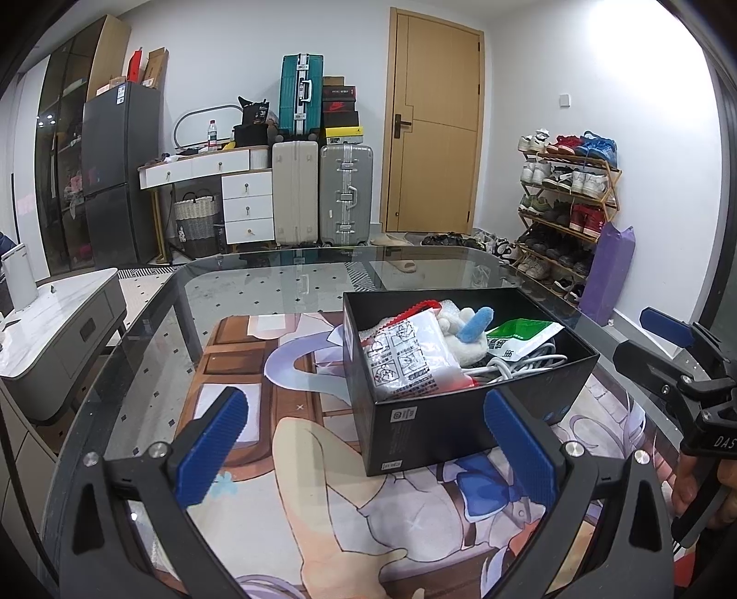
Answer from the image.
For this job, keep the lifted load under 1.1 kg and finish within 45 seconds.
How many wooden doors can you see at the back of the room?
One door.

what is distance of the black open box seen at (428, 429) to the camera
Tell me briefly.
About 0.5 ft.

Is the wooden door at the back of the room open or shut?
The wooden door is shut.

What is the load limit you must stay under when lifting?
The lifted load must stay under 1.1 kg.

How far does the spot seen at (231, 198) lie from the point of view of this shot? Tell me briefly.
5.3 ft or so.

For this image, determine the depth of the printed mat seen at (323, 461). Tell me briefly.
Maybe 0.6 ft.

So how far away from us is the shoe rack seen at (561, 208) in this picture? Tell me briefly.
Its depth is about 4.4 ft.

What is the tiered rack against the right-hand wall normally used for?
It is used for storing shoes.

